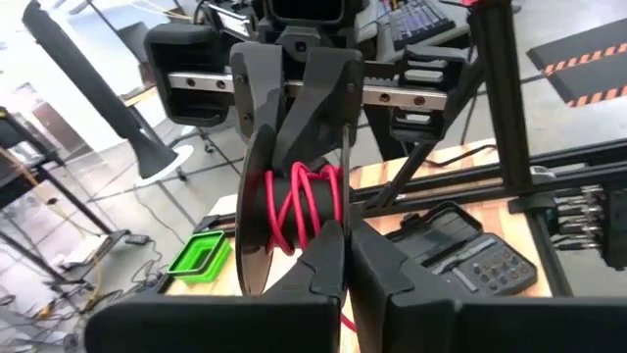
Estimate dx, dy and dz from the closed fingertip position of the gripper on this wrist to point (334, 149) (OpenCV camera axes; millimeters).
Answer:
(1, -36, 75)

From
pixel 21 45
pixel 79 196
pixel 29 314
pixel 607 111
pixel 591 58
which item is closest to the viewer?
pixel 607 111

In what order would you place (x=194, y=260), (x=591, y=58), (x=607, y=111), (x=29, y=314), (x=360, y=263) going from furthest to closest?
1. (x=29, y=314)
2. (x=591, y=58)
3. (x=607, y=111)
4. (x=194, y=260)
5. (x=360, y=263)

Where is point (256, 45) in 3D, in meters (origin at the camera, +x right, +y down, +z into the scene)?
(-0.032, -0.071, 0.167)

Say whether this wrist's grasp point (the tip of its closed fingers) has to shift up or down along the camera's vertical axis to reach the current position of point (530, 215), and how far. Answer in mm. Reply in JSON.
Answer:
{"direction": "down", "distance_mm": 35}

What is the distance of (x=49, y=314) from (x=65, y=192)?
0.97 metres

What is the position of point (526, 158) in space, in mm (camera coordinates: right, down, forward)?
(315, -32, 471)

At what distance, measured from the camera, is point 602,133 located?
1538 mm

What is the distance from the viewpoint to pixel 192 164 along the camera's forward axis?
394.7 cm

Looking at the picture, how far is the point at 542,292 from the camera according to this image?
385mm

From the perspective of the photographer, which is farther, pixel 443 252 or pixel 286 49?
pixel 443 252

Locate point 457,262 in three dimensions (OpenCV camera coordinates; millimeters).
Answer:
(198, 116, 444)

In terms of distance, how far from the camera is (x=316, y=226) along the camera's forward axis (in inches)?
4.63

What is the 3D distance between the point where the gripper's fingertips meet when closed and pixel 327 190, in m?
0.02

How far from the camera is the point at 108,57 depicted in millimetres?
3850

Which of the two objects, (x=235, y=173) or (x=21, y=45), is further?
(x=21, y=45)

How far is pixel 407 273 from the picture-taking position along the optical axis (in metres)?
0.07

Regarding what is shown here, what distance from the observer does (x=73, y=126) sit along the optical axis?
448.3 centimetres

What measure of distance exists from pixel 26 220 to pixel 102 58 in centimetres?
206.9

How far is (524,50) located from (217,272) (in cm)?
295.2

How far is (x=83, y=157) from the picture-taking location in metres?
4.54

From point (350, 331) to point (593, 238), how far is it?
1.461 ft

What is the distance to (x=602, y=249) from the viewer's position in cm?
53.1

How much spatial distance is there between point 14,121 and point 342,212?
10.004 ft

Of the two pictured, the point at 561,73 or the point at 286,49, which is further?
the point at 561,73

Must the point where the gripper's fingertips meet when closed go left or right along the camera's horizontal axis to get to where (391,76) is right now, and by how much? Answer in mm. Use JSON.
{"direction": "right", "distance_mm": 35}

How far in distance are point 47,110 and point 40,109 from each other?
7.3 cm
